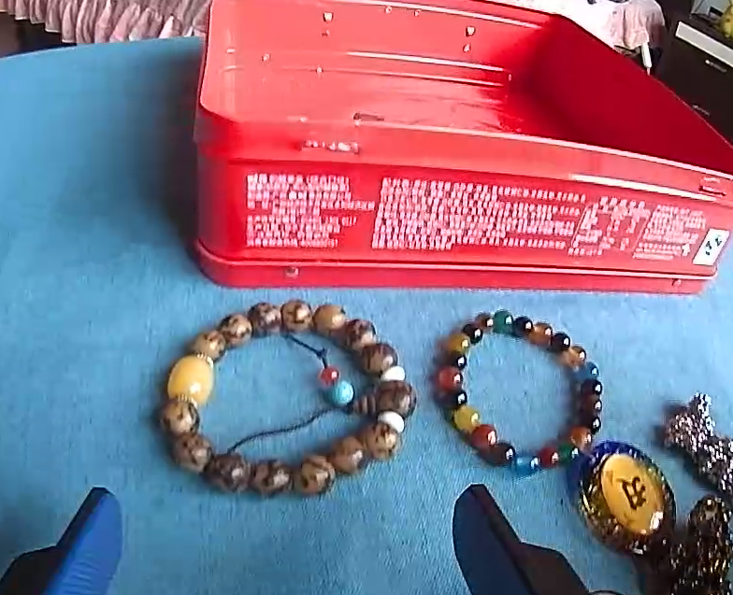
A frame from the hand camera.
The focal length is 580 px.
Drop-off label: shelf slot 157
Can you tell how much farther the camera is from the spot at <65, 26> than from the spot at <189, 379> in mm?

1148 mm

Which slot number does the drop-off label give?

Slot 157

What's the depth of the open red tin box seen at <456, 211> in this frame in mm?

201 mm

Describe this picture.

Two beaded bracelets and some shiny ornaments lie in front of an open red box, with the two gripper fingers showing at the bottom.

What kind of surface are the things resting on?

They are resting on a surface covered with blue cloth.

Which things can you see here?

There is an open red box, two beaded bracelets, a shiny oval piece with a yellow centre, and some dark glittery items at the right edge.

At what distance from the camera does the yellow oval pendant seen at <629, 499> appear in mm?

158 mm

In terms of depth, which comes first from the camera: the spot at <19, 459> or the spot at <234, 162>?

the spot at <19, 459>

